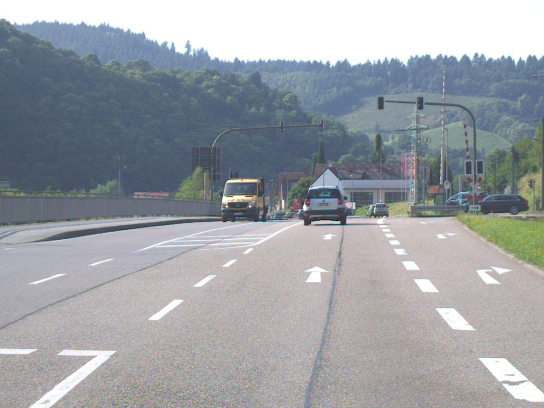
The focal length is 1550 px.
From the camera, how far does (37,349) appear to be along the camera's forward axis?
13.4 metres

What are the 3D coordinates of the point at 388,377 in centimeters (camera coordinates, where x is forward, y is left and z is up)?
(1193, -90, -133)

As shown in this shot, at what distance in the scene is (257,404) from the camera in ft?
34.2

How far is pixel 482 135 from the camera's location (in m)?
79.4

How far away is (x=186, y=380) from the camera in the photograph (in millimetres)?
11518

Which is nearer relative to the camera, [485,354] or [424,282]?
[485,354]

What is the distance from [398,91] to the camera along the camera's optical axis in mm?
78962

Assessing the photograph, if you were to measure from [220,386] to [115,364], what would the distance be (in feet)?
4.65

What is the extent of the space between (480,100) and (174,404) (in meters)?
70.3

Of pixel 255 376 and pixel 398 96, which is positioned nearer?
pixel 255 376

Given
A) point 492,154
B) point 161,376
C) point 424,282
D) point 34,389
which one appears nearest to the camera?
point 34,389

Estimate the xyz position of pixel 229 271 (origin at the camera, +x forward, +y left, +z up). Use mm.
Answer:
(25048, 693, -1088)

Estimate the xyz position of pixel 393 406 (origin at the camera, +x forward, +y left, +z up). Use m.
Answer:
(10.46, -0.82, -1.36)

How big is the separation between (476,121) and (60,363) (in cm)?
6823

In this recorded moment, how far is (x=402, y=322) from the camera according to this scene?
16.9 metres

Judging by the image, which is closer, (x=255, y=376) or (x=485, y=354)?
(x=255, y=376)

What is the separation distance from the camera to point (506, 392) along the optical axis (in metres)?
11.3

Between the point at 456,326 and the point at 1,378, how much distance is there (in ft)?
21.0

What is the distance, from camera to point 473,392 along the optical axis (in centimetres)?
1127

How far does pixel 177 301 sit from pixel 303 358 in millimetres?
5974

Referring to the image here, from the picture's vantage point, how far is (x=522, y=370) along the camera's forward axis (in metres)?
12.6

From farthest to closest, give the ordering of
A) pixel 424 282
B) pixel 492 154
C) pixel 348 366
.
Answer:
pixel 492 154 > pixel 424 282 > pixel 348 366

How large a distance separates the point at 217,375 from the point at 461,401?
6.83 ft
